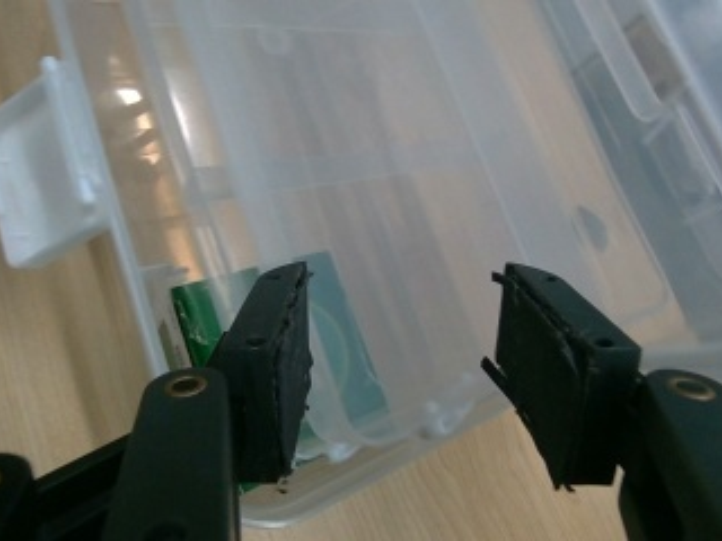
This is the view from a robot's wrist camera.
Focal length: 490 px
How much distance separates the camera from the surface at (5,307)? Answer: 23.5 centimeters from the camera.
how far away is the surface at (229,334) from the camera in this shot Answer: Around 7.7 centimeters.
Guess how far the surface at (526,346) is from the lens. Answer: 9.2 centimeters.
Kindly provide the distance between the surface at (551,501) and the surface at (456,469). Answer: Around 8.3 centimeters.
